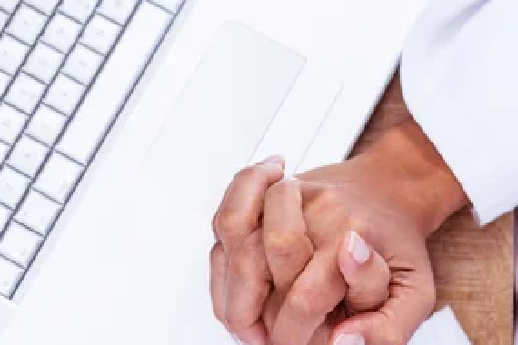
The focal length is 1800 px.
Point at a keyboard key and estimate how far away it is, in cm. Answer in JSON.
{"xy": [115, 84], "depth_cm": 91.8}
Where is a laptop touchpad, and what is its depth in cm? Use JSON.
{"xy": [220, 117], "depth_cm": 91.6}
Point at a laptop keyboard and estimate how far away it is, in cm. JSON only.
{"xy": [49, 37], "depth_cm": 92.3}
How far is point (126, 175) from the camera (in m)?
0.907
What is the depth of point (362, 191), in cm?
89.9
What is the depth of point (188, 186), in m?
0.907
